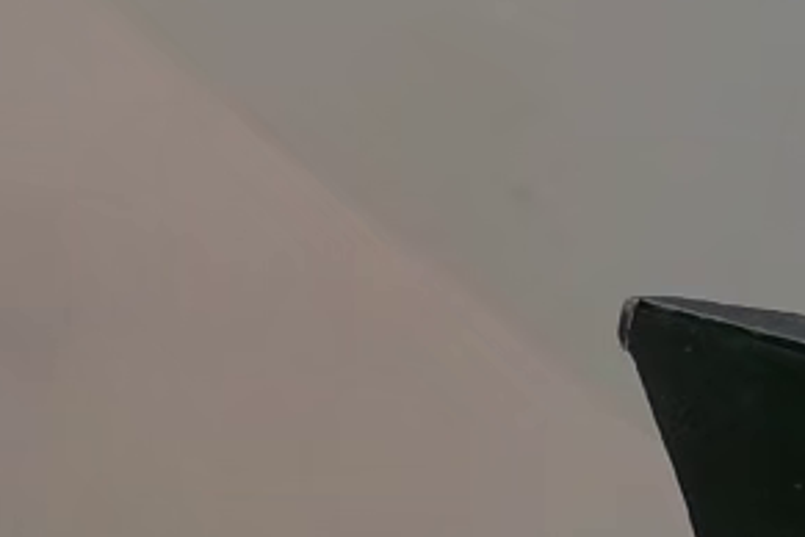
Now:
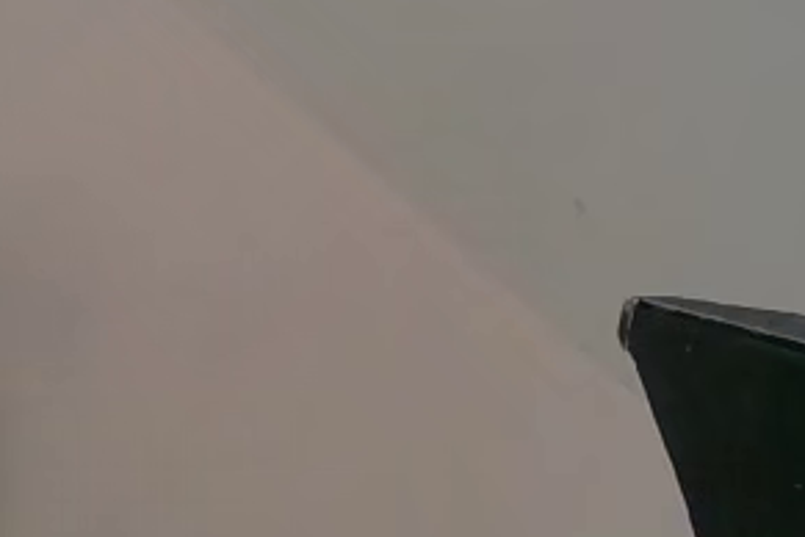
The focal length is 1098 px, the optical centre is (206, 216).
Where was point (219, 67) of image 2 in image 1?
[151, 42]
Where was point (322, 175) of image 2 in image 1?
[257, 143]
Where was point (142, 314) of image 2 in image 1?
[76, 279]
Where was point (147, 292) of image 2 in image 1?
[81, 257]
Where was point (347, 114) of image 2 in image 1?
[281, 85]
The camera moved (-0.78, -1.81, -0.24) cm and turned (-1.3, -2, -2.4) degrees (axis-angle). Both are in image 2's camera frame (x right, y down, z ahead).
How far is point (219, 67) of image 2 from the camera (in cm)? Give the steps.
Match in image 1: (151, 42)
Lens distortion: small
Without the rotation = (151, 42) rotated by (1.3, 2, 2.4) degrees = (197, 15)
Shift in y = 15 - 67 = -52 px
Pixels from centre = 15 - 216 = -201 px
Depth = (focal length × move down - pixels from centre × move ahead) / shift = (1098 × (-1.81) - (-201) × (-0.24)) / (-52) = (-1987.38 - 48.24) / (-52) = -2035.62 / (-52) = 39.1 cm
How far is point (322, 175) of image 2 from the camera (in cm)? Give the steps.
Match in image 1: (257, 143)
Lens distortion: small
Without the rotation = (257, 143) rotated by (1.3, 2, 2.4) degrees = (299, 121)
Shift in y = 121 - 175 = -54 px
Pixels from centre = 121 - 216 = -95 px
Depth = (focal length × move down - pixels from centre × move ahead) / shift = (1098 × (-1.81) - (-95) × (-0.24)) / (-54) = (-1987.38 - 22.8) / (-54) = -2010.18 / (-54) = 37.2 cm
